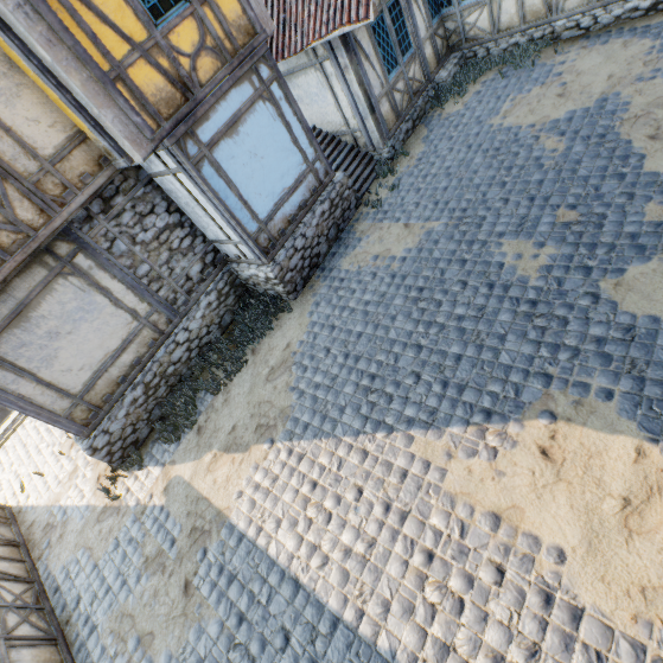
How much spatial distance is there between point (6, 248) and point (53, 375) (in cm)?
246

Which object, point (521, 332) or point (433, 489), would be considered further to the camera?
point (521, 332)

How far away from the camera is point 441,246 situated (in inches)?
303

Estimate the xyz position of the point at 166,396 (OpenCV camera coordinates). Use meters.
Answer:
(-3.76, 1.50, 8.71)

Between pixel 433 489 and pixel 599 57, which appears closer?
pixel 433 489

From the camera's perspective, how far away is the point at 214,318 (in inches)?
365

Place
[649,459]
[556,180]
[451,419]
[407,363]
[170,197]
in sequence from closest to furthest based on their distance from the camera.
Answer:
[649,459], [451,419], [407,363], [556,180], [170,197]

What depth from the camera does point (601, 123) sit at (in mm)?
7572

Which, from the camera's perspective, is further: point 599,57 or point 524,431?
point 599,57

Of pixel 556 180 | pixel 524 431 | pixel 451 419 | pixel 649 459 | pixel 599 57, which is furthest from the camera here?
pixel 599 57

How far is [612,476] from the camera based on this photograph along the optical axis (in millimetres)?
4187

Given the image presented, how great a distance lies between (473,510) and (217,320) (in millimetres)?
6995

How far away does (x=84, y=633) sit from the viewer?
628cm

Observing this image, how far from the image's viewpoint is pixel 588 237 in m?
6.17

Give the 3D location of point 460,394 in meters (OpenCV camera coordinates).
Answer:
(1.94, 0.95, 5.62)

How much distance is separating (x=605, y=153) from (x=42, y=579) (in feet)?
44.6

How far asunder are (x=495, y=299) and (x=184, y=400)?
6695 mm

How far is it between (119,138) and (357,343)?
522 centimetres

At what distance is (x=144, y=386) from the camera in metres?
8.30

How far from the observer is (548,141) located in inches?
315

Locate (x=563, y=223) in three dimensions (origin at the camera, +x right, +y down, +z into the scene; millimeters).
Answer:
(4044, -1864, 6571)

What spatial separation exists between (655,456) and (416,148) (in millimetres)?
8993

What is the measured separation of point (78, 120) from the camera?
6.20m
